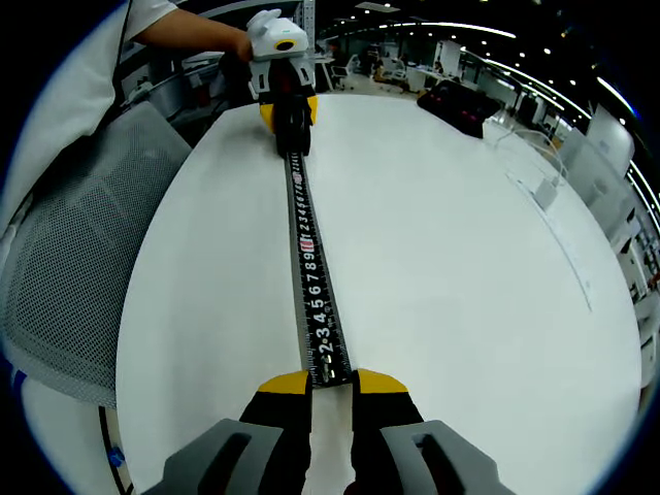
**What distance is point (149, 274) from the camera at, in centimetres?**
About 15.8cm from the camera.

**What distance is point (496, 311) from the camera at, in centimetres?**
About 14.5cm from the camera.

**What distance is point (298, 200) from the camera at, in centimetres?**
About 20.2cm from the camera.

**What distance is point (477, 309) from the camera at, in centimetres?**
About 14.7cm from the camera.

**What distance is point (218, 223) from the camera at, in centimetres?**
About 19.1cm from the camera.

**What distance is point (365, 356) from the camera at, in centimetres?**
About 13.2cm from the camera.

